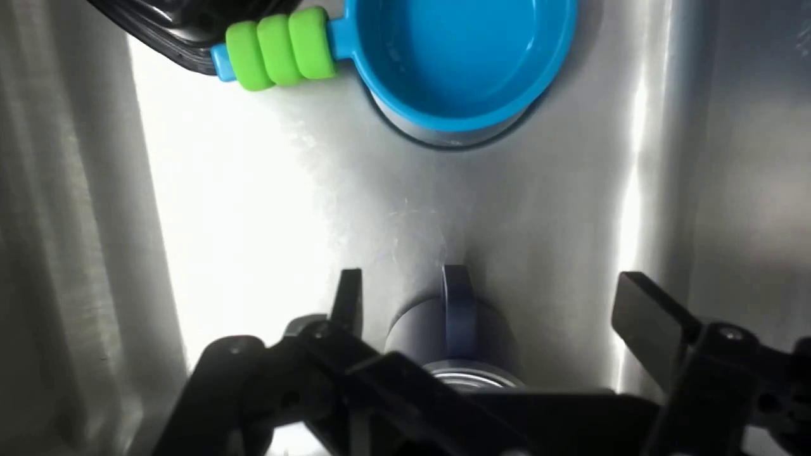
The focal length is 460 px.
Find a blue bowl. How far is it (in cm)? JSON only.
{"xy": [457, 59], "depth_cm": 27.3}
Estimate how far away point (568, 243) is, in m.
0.297
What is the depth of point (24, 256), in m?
0.276
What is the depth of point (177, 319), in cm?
32.3
